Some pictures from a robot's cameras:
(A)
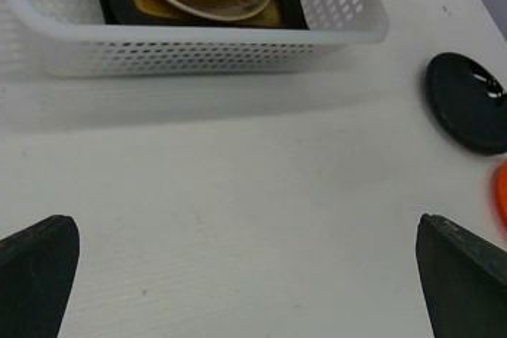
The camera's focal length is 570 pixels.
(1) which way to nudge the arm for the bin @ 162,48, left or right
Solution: left
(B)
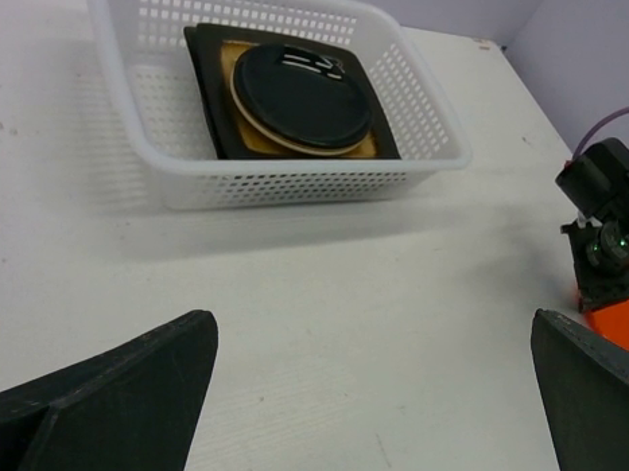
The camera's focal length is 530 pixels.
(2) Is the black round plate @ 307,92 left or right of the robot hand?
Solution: left
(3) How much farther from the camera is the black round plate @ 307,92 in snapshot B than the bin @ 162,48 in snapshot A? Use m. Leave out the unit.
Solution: 0.089
